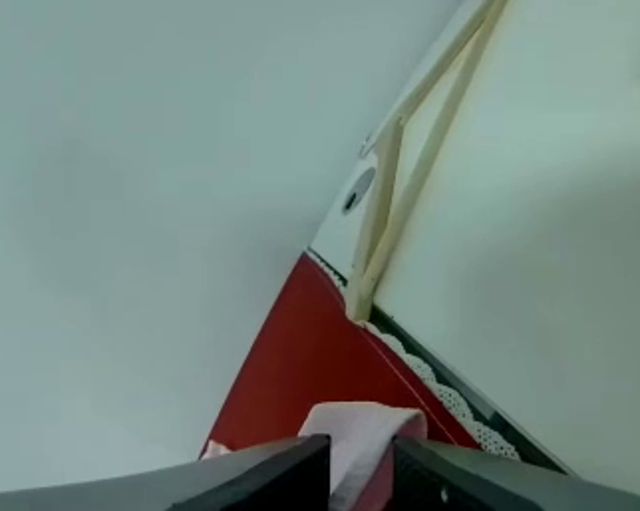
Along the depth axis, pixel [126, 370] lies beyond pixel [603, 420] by 44 centimetres.
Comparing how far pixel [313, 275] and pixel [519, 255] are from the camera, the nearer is pixel [519, 255].
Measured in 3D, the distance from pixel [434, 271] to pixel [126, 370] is 57 centimetres.
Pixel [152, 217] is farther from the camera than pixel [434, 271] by 31 centimetres.
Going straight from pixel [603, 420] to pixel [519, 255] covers 7 centimetres.
